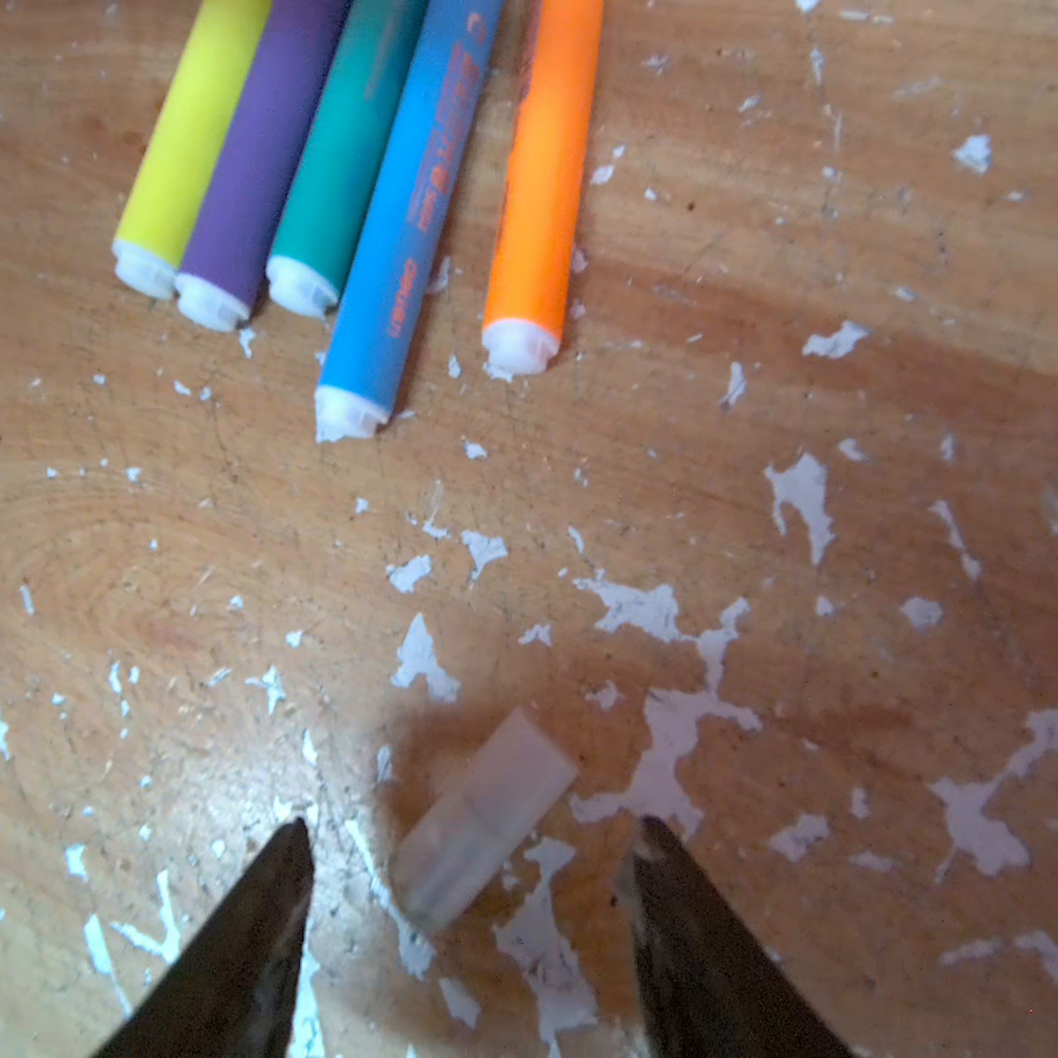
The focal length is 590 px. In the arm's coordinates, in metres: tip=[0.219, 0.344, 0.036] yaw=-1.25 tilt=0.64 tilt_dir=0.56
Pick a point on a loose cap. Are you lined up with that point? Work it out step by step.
Loose cap: pixel (488, 805)
Where the gripper would land if lowered vertically: (480, 813)
Error right in the image ≈ 0.001 m
Error up in the image ≈ 0.001 m
Image right, in the arm's axes = (cos(yaw), sin(yaw)) = (cos(-1.25), sin(-1.25)) = (0.315, -0.949)
Image up, in the arm's axes = (-sin(yaw), cos(yaw)) = (0.949, 0.315)
Move = error right × image right + error up × image up = 0.001 × (0.315, -0.949) + 0.001 × (0.949, 0.315) = (0.001, -0.001) m
New position = tip + move = (0.219, 0.344) + (0.001, -0.001) = (0.220, 0.343) m
Distance to move = √(0.001² + (-0.001)²) = 0.001 m
Lined up (within 0.02 m)? 0.001 < 0.02, so yes
